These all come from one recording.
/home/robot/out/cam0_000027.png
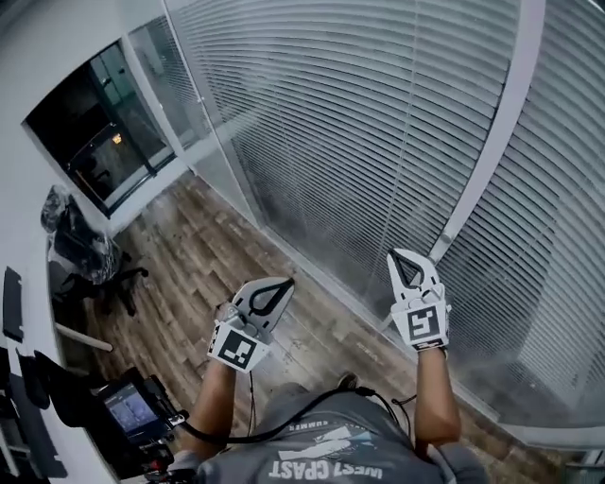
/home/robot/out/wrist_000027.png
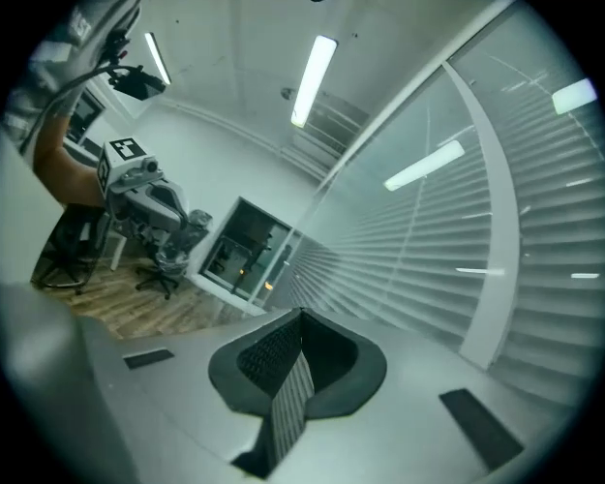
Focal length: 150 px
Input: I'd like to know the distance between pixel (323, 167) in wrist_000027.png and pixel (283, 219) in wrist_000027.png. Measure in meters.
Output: distance from pixel (323, 167) in wrist_000027.png to pixel (283, 219) in wrist_000027.png is roughly 1.40 m
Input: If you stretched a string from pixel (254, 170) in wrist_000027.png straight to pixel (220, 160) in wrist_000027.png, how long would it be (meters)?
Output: Going straight from pixel (254, 170) in wrist_000027.png to pixel (220, 160) in wrist_000027.png covers 0.79 m.
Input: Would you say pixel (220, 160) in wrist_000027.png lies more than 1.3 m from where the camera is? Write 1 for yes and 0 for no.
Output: 1
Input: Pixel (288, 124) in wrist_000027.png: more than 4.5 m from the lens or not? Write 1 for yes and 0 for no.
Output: 0
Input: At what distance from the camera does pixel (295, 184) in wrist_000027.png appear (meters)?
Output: The distance from the camera to pixel (295, 184) in wrist_000027.png is 3.09 m.
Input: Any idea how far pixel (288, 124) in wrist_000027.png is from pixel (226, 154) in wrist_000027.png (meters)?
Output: The actual distance between pixel (288, 124) in wrist_000027.png and pixel (226, 154) in wrist_000027.png is close to 1.48 m.
